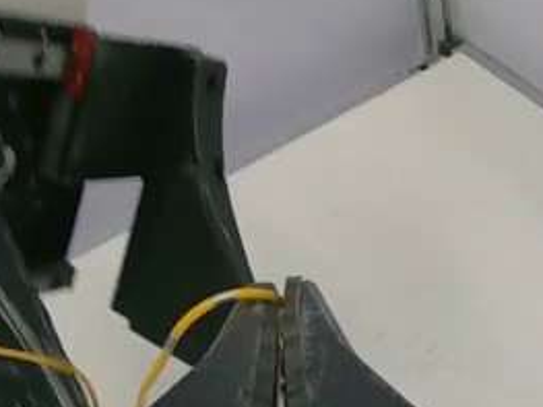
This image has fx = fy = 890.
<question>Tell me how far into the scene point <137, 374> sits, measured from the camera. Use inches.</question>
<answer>26in.</answer>
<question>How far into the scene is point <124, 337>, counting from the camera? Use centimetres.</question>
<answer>Point <124, 337> sits about 70cm away.</answer>
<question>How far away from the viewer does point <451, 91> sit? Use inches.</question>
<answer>About 32in from the camera.</answer>
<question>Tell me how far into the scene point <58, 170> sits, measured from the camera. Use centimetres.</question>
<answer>About 30cm from the camera.</answer>
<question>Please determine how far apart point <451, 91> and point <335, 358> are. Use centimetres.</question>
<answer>Estimated: 74cm.</answer>
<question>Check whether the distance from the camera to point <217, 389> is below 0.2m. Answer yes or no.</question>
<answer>yes</answer>
